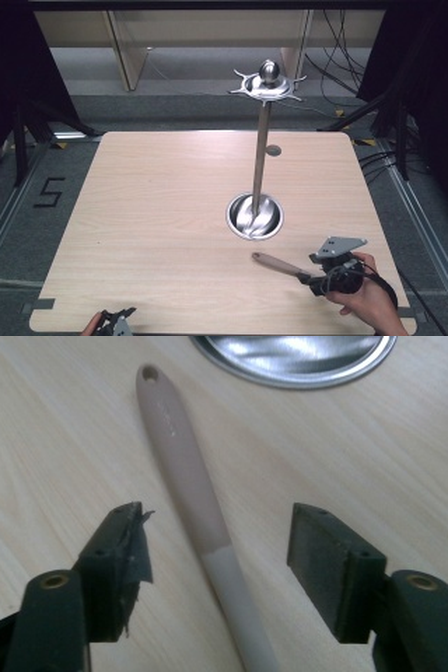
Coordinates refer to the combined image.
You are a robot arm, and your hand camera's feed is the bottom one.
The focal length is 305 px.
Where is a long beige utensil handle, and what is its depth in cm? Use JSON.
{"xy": [184, 458], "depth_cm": 16.4}
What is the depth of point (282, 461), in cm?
16.6
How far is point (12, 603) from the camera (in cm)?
14.0
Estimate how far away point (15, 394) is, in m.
0.18
